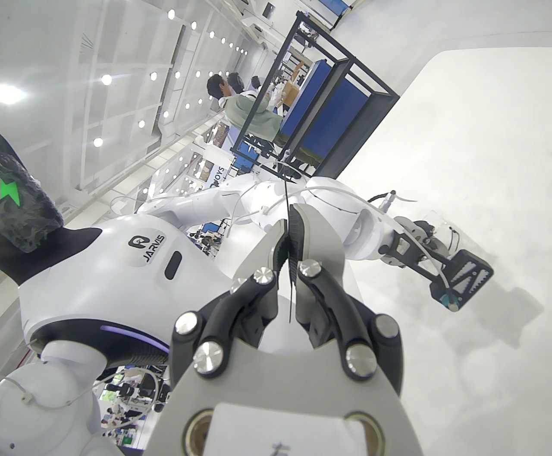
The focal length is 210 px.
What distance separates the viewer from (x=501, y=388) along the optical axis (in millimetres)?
224

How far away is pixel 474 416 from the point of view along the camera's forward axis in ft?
0.758

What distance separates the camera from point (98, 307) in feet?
0.981

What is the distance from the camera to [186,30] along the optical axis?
163.58 inches

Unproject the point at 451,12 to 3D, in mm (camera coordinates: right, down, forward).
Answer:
(1466, -1835, 1669)

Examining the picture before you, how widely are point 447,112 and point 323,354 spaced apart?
631mm

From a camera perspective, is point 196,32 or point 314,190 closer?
point 314,190

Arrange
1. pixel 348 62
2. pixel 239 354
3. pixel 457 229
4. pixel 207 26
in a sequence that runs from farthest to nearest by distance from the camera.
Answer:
pixel 207 26 > pixel 348 62 > pixel 457 229 > pixel 239 354

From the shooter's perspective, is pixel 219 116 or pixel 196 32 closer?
pixel 196 32

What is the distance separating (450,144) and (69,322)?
768 mm

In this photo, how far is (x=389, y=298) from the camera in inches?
16.27

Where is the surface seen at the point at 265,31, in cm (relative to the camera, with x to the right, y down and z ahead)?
(-56.0, -500.3, 530.6)

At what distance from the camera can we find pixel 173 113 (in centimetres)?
518.3

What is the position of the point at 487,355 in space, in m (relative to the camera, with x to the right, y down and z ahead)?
(0.263, 0.181, 0.252)

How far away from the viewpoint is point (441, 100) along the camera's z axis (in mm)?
507

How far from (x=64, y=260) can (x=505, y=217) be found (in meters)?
0.724

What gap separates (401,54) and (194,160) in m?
5.146

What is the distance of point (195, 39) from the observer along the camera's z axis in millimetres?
4483

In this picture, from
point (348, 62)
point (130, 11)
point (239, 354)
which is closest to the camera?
point (239, 354)

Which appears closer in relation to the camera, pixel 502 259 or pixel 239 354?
pixel 239 354

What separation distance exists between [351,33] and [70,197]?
6362 mm

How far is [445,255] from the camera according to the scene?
0.260 meters

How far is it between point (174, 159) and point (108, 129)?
1753 mm
